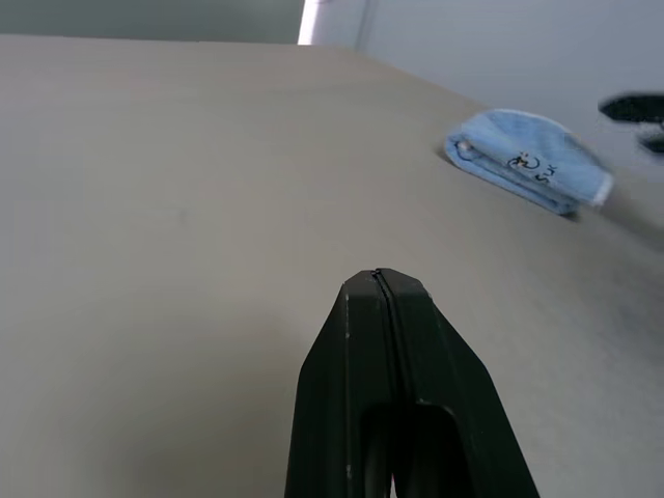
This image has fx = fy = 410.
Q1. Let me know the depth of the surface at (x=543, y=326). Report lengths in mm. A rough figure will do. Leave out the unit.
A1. 251

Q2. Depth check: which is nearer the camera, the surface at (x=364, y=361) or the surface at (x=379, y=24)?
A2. surface at (x=364, y=361)

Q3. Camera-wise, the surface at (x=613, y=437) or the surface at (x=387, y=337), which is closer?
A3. surface at (x=387, y=337)

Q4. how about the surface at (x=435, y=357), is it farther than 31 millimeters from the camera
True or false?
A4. true

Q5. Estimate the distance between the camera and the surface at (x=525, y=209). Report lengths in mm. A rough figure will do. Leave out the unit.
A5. 391

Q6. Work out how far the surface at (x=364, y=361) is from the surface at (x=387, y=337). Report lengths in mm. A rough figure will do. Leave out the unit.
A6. 7

